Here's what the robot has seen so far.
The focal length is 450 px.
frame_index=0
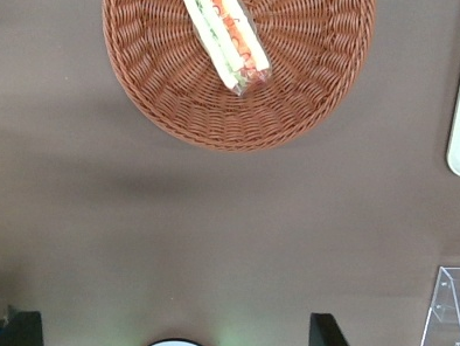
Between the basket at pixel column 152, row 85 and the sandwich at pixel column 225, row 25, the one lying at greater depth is the basket.
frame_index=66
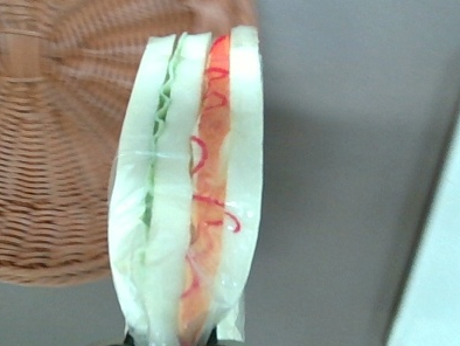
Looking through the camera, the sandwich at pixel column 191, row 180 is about 131 millimeters away.
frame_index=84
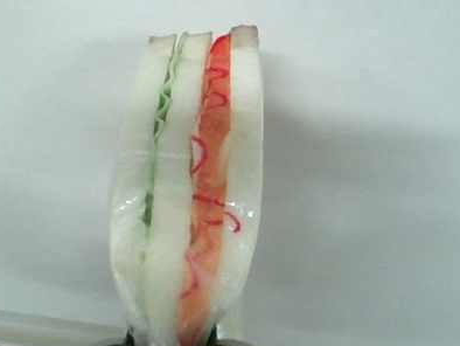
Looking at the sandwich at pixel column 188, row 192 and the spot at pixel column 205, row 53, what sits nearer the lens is the sandwich at pixel column 188, row 192.
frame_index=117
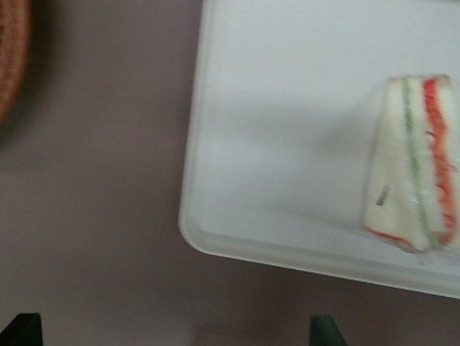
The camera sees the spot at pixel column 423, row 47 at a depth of 375 millimeters.
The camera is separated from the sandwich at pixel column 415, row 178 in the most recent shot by 402 millimeters.
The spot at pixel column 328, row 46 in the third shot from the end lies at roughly 292 millimeters from the camera.
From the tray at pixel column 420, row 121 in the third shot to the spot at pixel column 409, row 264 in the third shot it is 86 millimeters.
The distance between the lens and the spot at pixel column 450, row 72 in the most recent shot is 379 millimeters.
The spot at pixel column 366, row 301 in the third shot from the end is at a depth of 347 millimeters.
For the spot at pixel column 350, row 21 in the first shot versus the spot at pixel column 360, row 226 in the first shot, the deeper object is the spot at pixel column 360, row 226 in the first shot.
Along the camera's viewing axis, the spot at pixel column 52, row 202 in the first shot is 624 millimeters out.
